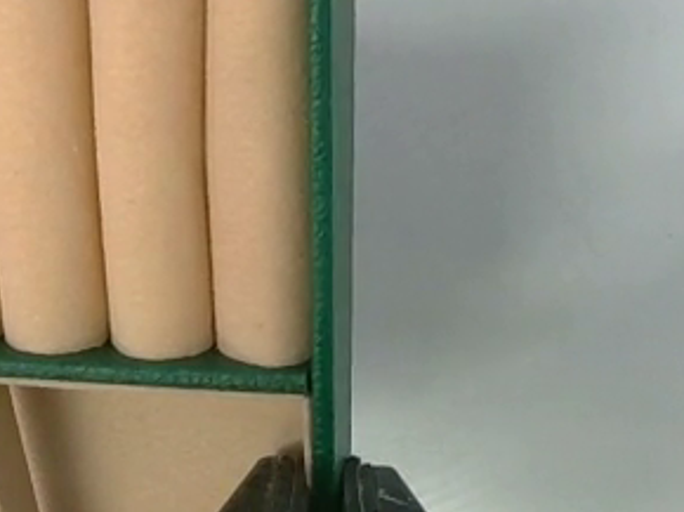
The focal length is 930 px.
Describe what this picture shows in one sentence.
A green-edged box with beige padded rolls and a beige-lined compartment sits on a plain grey surface, with dark gripper fingertips at the bottom edge of the view.
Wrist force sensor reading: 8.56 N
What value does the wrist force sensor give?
The wrist force sensor reads 8.56 N.
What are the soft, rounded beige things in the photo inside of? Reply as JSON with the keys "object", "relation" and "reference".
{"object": "beige padded rolls", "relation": "in", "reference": "green-edged box"}
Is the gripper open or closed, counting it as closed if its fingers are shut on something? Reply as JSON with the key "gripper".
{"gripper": "closed"}
nearer the camera? the tray @ x=329, y=97 or pixel x=277, y=423
tray @ x=329, y=97
